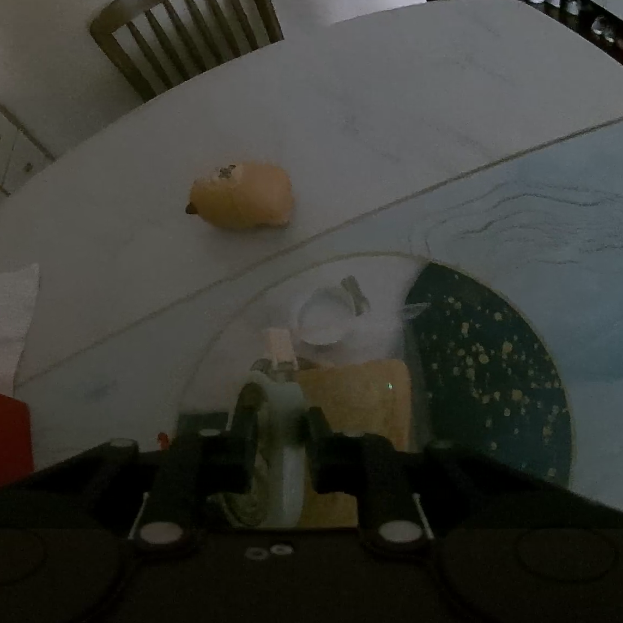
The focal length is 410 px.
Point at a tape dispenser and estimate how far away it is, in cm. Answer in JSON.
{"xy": [286, 439], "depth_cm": 12.0}
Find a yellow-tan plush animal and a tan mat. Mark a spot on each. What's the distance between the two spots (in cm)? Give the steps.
Yellow-tan plush animal: pixel (245, 197), depth ≈ 24.8 cm
Tan mat: pixel (362, 401), depth ≈ 16.8 cm
Offset in the image plane ≈ 12.6 cm
Depth offset = 24.8 − 16.8 = 8.0 cm
Distance = √(offset in the image plane² + depth offset²) = √(12.6² + 8.0²) = 14.9 cm
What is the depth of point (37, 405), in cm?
28.6
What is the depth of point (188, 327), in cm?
26.7
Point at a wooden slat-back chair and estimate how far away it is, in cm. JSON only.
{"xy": [188, 19], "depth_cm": 77.7}
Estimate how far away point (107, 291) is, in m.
0.305
